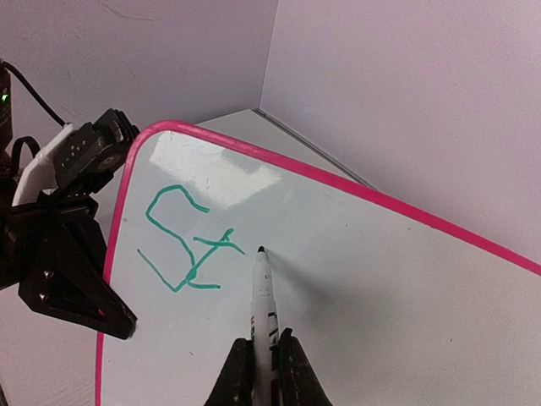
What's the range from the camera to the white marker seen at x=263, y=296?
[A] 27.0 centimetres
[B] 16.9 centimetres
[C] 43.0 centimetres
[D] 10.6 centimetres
[D] 10.6 centimetres
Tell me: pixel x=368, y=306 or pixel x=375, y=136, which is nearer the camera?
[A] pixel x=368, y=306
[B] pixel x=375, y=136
[A] pixel x=368, y=306
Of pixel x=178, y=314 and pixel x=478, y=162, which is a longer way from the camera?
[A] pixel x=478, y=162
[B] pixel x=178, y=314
[A] pixel x=478, y=162
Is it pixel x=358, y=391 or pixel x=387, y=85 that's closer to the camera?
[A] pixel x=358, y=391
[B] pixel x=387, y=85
[A] pixel x=358, y=391
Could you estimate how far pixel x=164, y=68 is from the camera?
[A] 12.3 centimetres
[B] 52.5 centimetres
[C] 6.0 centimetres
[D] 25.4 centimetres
[B] 52.5 centimetres
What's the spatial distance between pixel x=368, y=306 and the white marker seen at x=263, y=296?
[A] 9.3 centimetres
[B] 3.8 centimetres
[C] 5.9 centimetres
[C] 5.9 centimetres
